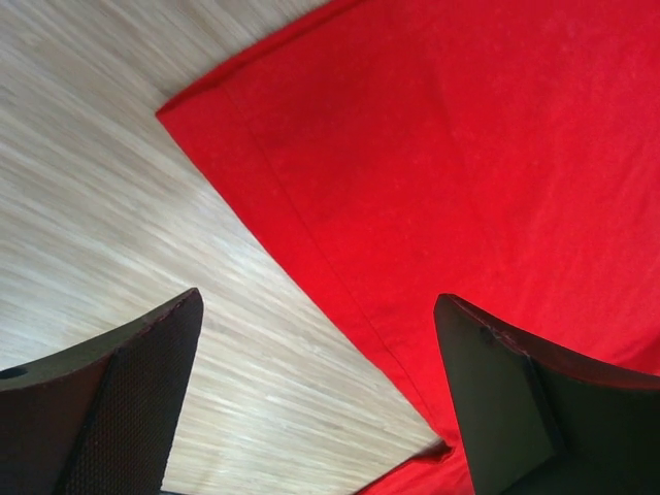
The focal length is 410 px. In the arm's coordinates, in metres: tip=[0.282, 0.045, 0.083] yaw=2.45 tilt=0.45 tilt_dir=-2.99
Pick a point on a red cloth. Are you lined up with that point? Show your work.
Red cloth: pixel (414, 150)
Where the gripper would land: (280, 217)
Gap right in the picture ≈ 0.072 m
Gap up in the picture ≈ 0.029 m
Picture right, in the arm's axes = (cos(yaw), sin(yaw)) = (cos(2.45), sin(2.45)) = (-0.770, 0.638)
Picture up, in the arm's axes = (-sin(yaw), cos(yaw)) = (-0.638, -0.770)
Move = gap right · picture right + gap up · picture up = 0.072 · (-0.770, 0.638) + 0.029 · (-0.638, -0.770) = (-0.074, 0.024) m
Goal = tip + move = (0.282, 0.045) + (-0.074, 0.024) = (0.208, 0.069) m
Distance to move = √((-0.074)² + 0.024²) = 0.078 m
Lined up (within 0.02 m)? 0.078 ≥ 0.02, so no
